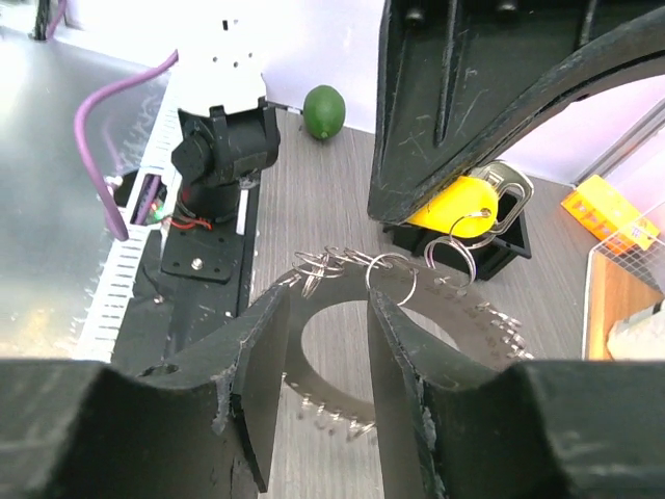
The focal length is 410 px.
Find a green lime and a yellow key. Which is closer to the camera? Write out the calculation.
Green lime: pixel (324, 111), depth ≈ 58.5 cm
Yellow key: pixel (461, 203), depth ≈ 14.9 cm
Depths: 14.9 < 58.5
Closer to the camera: yellow key
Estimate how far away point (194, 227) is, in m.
0.444
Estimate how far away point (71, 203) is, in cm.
41.7
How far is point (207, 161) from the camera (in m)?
0.354
